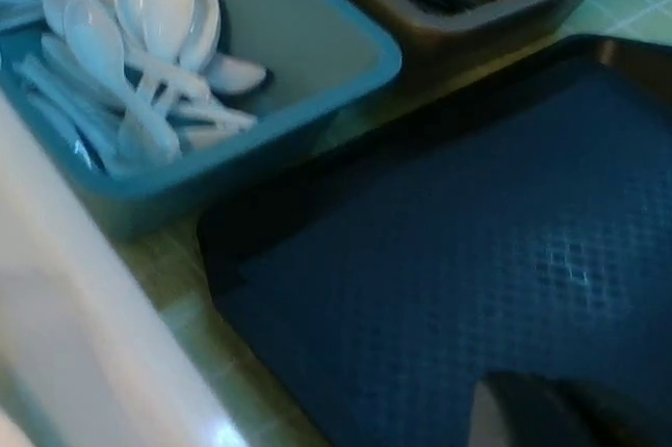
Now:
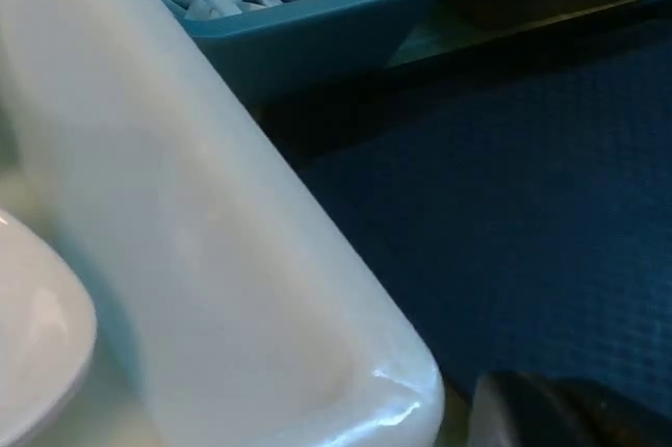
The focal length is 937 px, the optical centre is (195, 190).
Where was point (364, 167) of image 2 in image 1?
[296, 268]
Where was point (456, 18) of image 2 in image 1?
hidden
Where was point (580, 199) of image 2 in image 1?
[498, 276]
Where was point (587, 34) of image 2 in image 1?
[503, 89]
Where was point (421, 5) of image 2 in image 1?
[336, 112]
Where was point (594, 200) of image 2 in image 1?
[510, 276]
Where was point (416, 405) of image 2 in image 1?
out of view
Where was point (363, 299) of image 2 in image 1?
out of view
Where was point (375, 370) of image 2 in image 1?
out of view
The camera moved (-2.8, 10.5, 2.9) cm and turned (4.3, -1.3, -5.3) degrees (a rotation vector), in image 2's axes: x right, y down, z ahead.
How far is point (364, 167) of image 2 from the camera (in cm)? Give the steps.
Same point in image 1: (296, 268)
Lens distortion: small
Without the rotation = (296, 268) rotated by (-4.3, 1.3, 5.3) degrees = (308, 350)
Parallax in y = 350 - 167 = 183 px
Pixels from centre = 350 - 190 = 160 px
Depth = (focal length · move down - pixels from centre · move ahead) / parallax = (937 · 10.5 - 160 · 2.9) / 183 = (9838.5 - 464) / 183 = 9374.5 / 183 = 51.2 cm
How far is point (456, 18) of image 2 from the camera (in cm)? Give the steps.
Same point in image 1: hidden, so can't triangulate
Depth ≈ 62.9 cm
